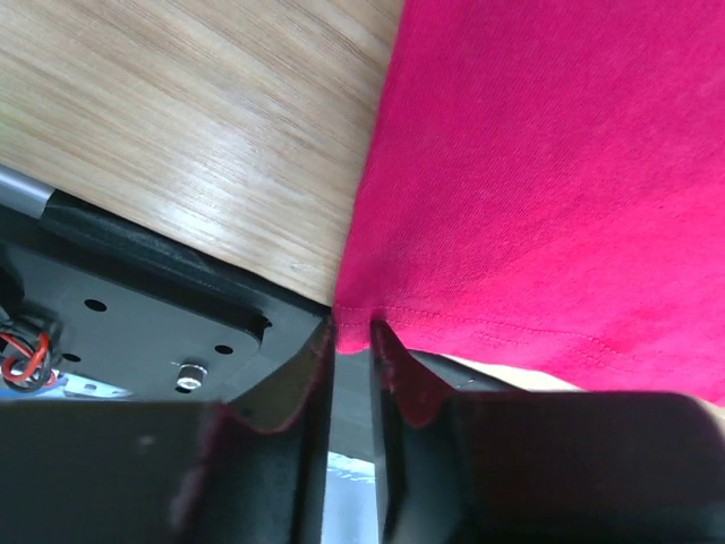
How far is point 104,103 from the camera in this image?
0.092m

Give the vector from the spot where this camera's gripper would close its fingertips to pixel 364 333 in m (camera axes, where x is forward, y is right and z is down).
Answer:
(0.001, 0.004, 0.002)

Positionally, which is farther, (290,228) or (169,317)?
(169,317)

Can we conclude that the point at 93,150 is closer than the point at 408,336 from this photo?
Yes

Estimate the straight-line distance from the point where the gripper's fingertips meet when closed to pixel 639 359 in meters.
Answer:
0.102

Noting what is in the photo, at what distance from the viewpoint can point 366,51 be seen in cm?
8.3

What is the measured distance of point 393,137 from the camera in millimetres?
95

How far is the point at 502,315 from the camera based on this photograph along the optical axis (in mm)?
141

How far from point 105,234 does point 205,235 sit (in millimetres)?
27

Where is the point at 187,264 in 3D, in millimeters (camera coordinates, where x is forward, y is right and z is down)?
(129, -51, -3)

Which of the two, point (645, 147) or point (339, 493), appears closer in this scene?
point (645, 147)

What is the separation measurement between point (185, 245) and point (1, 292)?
5.1 centimetres

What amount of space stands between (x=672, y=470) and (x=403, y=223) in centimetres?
8.7

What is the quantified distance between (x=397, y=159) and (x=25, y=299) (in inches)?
4.80

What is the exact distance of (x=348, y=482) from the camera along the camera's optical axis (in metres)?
0.285

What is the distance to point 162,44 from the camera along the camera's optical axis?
83mm

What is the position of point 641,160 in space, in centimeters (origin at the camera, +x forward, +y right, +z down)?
(9.8, 6.2, -2.5)

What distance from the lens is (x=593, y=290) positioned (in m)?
0.133

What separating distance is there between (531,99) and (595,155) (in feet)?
0.071

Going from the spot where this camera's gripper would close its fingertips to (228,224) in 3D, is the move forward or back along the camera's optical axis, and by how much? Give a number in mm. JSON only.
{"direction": "back", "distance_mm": 31}

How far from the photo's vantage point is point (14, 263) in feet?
0.405

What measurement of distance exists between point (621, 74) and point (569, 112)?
0.011 m

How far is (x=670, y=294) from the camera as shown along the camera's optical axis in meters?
0.132

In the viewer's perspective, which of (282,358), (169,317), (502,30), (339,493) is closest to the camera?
(502,30)

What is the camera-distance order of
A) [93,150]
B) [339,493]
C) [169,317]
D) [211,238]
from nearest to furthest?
[93,150] → [211,238] → [169,317] → [339,493]

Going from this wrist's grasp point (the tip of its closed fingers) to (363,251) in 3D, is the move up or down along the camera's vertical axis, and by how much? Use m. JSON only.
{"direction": "up", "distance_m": 0.025}

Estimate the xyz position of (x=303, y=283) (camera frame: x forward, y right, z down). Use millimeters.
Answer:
(137, -19, 3)
